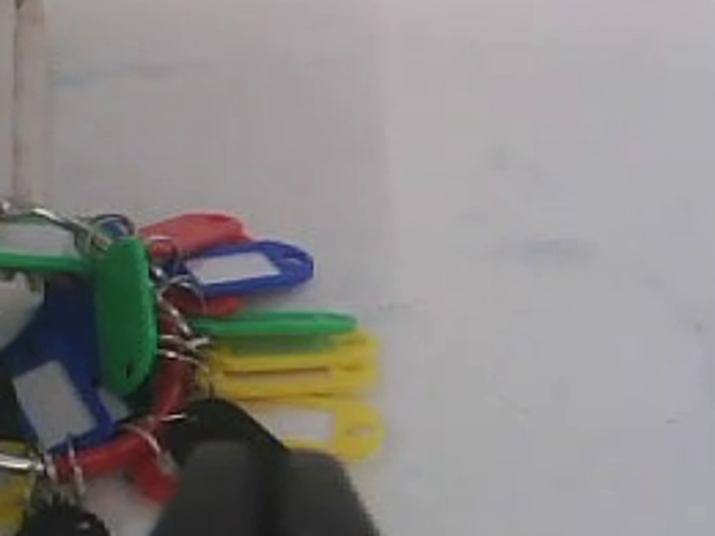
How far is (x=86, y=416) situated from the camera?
0.347 meters

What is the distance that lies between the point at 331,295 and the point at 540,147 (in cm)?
10.9

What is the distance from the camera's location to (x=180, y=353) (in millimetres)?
353

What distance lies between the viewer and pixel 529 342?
0.388m

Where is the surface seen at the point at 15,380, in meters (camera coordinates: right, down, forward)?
(-0.090, 0.030, 0.353)

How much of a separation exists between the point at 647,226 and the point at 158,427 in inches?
6.96

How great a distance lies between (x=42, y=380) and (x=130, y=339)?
0.089ft

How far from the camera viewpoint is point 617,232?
43.0cm

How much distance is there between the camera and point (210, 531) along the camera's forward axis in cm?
9.9

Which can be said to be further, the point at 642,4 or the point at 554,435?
the point at 642,4

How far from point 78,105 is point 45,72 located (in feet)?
0.084

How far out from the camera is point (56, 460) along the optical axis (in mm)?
332

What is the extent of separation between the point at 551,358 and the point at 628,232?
0.068 meters

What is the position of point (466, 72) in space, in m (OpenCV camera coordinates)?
(0.040, -0.072, 0.502)

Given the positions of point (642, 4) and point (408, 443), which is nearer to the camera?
point (408, 443)

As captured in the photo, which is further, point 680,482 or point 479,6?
point 479,6

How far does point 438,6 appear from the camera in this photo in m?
0.541

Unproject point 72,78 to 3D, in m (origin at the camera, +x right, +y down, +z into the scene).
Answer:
(-0.104, -0.069, 0.485)

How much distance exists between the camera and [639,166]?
1.507 ft

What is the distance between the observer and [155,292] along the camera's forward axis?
0.361m

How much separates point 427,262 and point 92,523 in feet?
0.454
